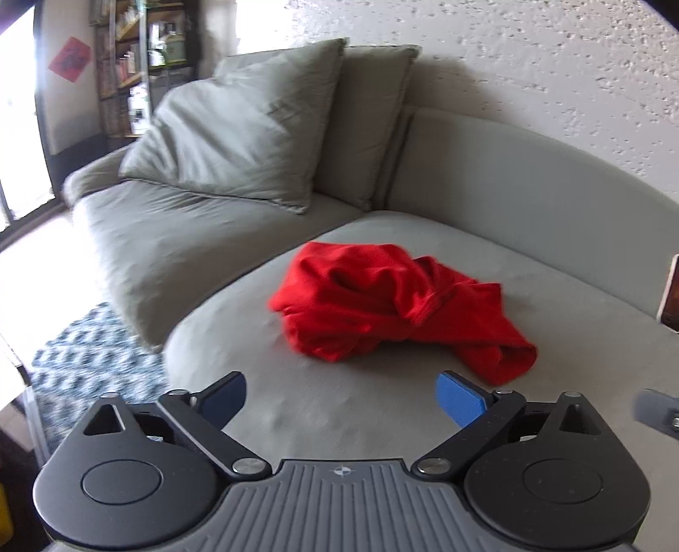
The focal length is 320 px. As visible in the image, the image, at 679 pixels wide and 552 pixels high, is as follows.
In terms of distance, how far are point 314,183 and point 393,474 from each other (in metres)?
0.76

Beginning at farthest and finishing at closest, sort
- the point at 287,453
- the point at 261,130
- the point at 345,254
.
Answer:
1. the point at 261,130
2. the point at 345,254
3. the point at 287,453

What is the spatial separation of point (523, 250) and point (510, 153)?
222 mm

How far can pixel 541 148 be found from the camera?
53.7 centimetres

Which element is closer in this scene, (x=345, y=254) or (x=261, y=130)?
(x=345, y=254)

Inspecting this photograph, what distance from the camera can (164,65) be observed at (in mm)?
1064

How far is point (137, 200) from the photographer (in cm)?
74.8

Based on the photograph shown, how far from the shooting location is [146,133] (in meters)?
0.87

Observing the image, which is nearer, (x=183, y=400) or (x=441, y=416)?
(x=183, y=400)

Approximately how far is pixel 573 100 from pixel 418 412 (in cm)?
77.2

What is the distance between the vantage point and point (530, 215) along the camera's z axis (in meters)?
0.58

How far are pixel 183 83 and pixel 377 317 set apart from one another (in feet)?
5.58

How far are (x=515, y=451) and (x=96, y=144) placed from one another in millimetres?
2909

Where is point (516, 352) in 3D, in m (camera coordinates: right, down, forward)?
(0.213, 0.066, 0.345)

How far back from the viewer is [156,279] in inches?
18.27

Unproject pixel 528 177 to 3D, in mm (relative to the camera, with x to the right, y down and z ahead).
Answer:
(402, -264, 567)

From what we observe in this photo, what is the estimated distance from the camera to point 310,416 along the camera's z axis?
0.902 feet

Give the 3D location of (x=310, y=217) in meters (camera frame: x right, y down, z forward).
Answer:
(-0.071, -0.174, 0.660)

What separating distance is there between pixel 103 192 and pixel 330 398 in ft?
3.53

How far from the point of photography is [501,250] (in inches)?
22.62

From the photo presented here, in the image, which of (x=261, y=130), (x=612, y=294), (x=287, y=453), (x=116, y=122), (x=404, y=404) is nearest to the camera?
(x=287, y=453)

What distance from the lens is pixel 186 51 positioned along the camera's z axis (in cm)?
108.9
